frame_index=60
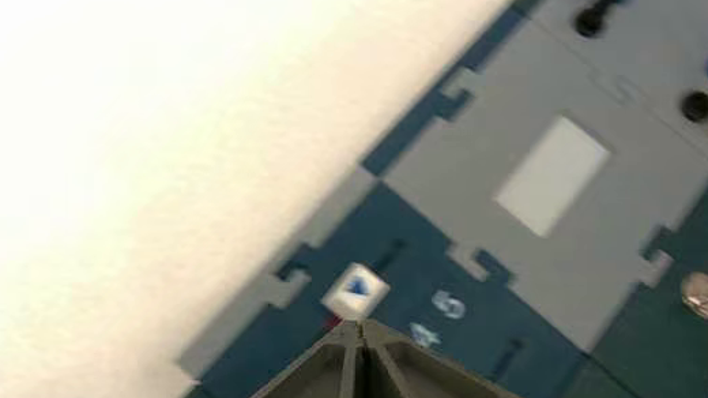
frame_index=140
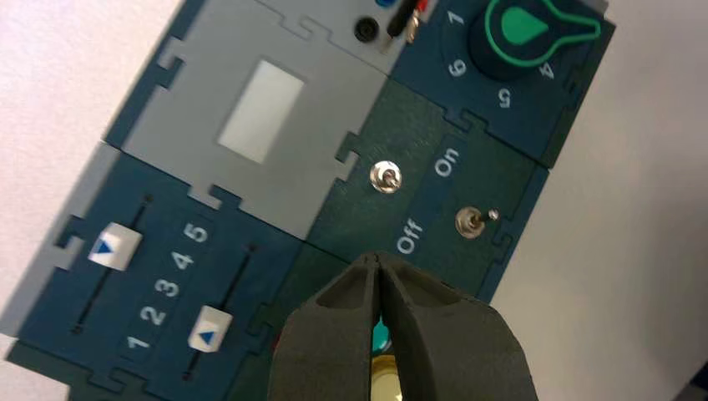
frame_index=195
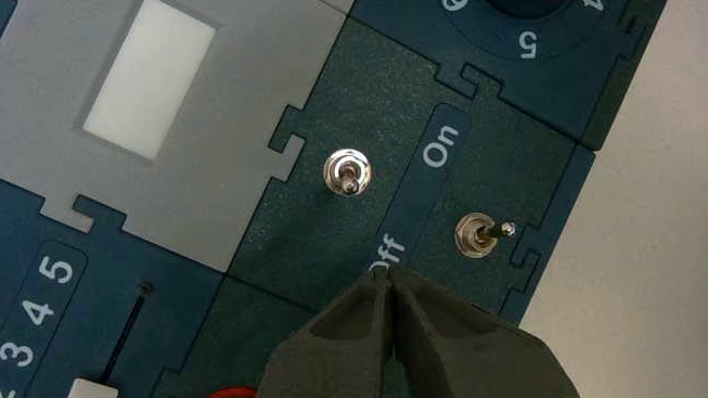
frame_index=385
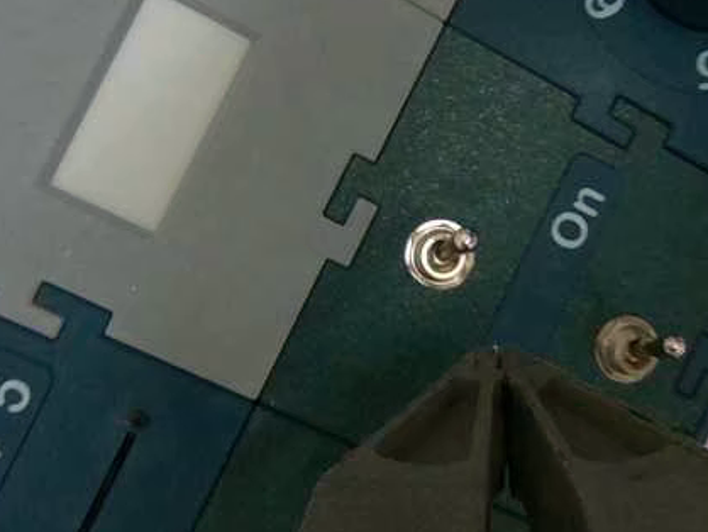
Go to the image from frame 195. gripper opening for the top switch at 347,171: 17 mm
